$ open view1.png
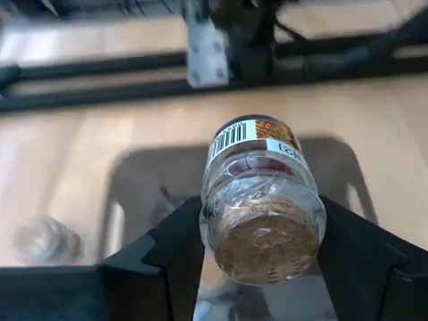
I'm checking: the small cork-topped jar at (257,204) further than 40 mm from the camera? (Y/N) Y
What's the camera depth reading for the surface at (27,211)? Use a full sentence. The distance between the lens and the surface at (27,211) is 319 mm.
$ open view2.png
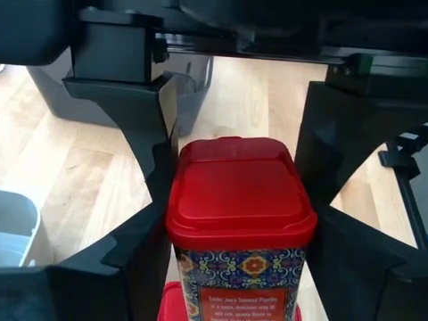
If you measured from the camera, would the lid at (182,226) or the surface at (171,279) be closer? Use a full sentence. Checking the lid at (182,226) against the surface at (171,279), the one with less depth is the lid at (182,226).
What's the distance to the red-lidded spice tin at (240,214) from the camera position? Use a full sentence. Looking through the camera, the red-lidded spice tin at (240,214) is about 85 mm away.
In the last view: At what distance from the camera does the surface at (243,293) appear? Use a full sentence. The camera sees the surface at (243,293) at a depth of 94 mm.
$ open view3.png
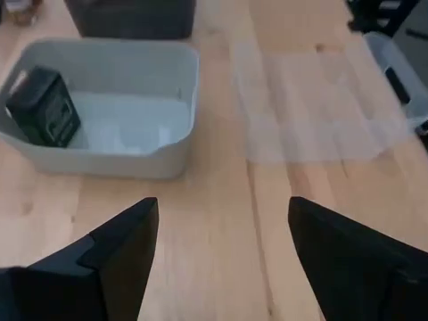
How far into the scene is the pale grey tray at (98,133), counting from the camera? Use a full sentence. The distance from the camera to the pale grey tray at (98,133) is 345 mm.
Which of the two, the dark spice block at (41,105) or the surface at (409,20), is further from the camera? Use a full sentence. Measured from the camera, the farther of the dark spice block at (41,105) and the surface at (409,20) is the surface at (409,20).
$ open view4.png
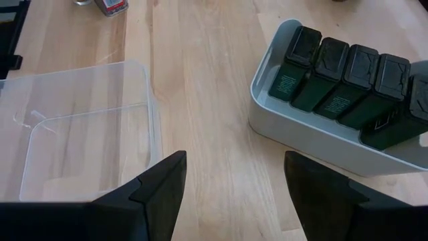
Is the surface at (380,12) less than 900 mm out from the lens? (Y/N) Y
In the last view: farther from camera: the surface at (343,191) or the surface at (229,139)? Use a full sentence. Out of the surface at (343,191) and the surface at (229,139), the one further from the camera is the surface at (229,139).
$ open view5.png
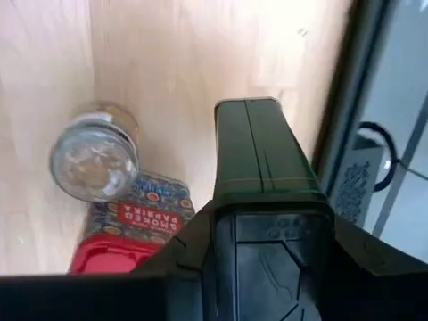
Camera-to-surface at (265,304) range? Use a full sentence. From the viewpoint of this photo, the surface at (265,304) is 75 mm away.
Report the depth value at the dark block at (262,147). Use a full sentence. The camera is separated from the dark block at (262,147) by 93 mm.
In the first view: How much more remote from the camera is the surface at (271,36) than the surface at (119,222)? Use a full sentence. From the viewpoint, the surface at (271,36) is farther than the surface at (119,222) by approximately 87 mm.
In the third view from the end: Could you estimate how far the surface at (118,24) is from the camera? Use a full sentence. The surface at (118,24) sits 419 mm from the camera.
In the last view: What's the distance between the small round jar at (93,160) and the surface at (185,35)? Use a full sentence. A string stretched from the small round jar at (93,160) to the surface at (185,35) would measure 90 mm.
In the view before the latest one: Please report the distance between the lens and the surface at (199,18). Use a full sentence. The z-distance from the camera to the surface at (199,18) is 386 mm.
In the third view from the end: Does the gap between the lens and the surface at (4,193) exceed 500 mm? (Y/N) N
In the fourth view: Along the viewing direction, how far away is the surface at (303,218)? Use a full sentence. The surface at (303,218) has a depth from the camera of 86 mm.
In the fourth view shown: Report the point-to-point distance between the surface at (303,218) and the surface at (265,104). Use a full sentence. Between the surface at (303,218) and the surface at (265,104), the distance is 235 mm.
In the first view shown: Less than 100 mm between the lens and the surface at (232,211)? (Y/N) Y
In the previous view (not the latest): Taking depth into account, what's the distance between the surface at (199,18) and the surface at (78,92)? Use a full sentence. A string stretched from the surface at (199,18) to the surface at (78,92) would measure 235 mm.
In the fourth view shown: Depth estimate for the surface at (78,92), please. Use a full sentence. Judging by eye, the surface at (78,92) is 325 mm from the camera.
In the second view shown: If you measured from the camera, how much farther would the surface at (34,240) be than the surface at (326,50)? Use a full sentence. The range offset of the surface at (34,240) beyond the surface at (326,50) is 89 mm.
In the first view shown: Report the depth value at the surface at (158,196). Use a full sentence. The surface at (158,196) has a depth from the camera of 296 mm.
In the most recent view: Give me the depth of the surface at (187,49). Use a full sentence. Judging by eye, the surface at (187,49) is 173 mm from the camera.
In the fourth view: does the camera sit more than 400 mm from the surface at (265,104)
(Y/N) N
